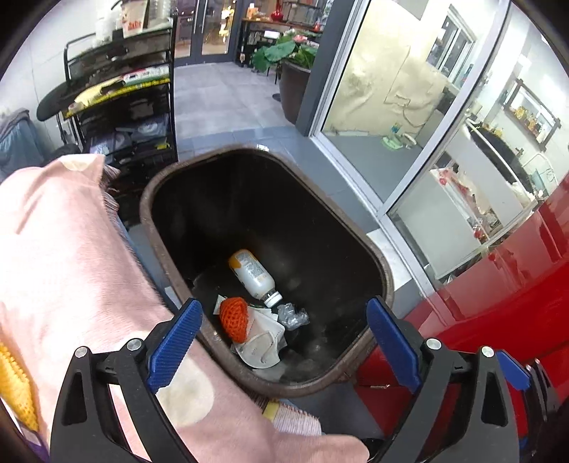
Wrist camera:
If you read the image row by row starting at the bottom edge, which of the small bottle at (248, 269) or the potted plant comes up first?
The small bottle.

With a gradient filter shading the upper part of the frame, which of the potted plant or the small bottle at (248, 269) receives heavier shading?
The potted plant.

With a depth crop keeping only points farther than some threshold, which of the small bottle at (248, 269) or the potted plant could be kept while the other is removed?
The potted plant.

